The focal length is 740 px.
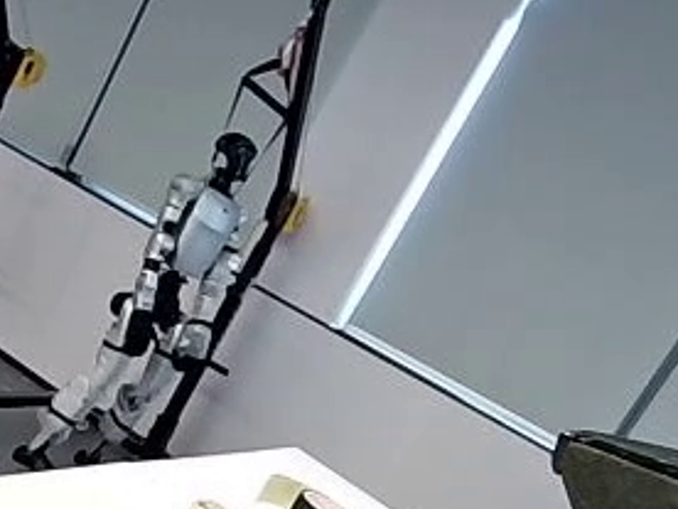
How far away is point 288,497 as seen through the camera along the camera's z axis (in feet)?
3.497

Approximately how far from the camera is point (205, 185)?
2167mm

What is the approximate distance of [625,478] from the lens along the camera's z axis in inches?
3.36

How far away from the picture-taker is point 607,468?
0.292ft

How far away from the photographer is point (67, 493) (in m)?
0.715

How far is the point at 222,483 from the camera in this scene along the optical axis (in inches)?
39.85
